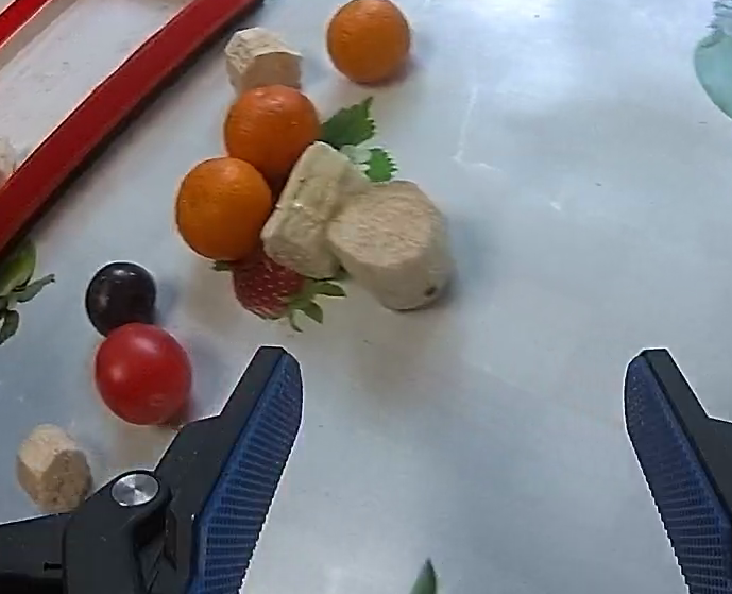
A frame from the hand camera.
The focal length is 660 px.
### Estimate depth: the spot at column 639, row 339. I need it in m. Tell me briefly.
The distance between the lens and the spot at column 639, row 339 is 0.168 metres.

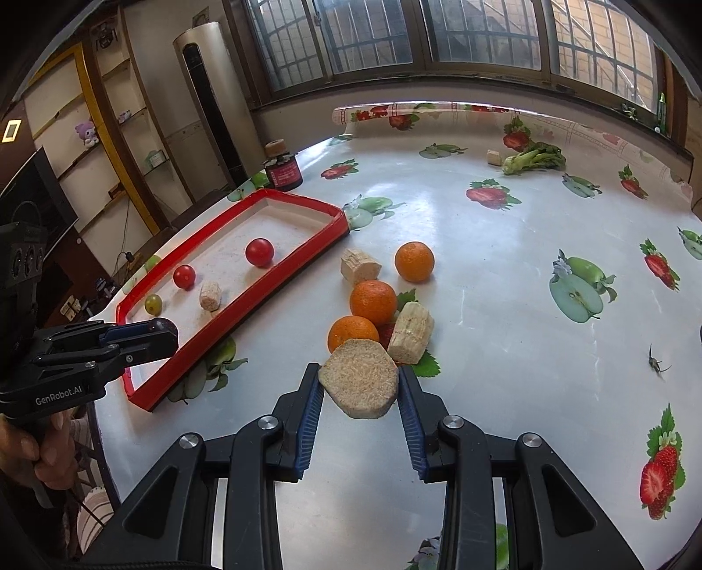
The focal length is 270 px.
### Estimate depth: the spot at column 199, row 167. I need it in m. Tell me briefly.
The distance between the lens and the spot at column 199, row 167 is 1.689 metres.

